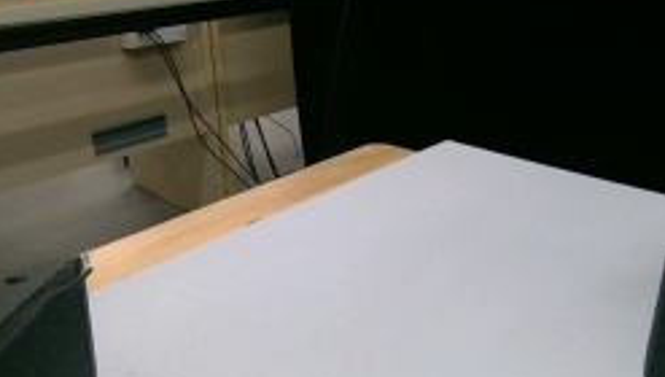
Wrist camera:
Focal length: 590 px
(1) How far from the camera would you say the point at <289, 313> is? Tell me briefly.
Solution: I'd say 0.37 metres.
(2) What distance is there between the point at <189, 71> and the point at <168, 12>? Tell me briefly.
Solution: Approximately 0.46 metres.
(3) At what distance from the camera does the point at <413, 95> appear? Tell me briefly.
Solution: Around 1.69 metres.
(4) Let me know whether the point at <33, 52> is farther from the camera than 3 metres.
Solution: no
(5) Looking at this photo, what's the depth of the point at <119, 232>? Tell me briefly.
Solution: The point at <119, 232> sits about 1.83 metres away.
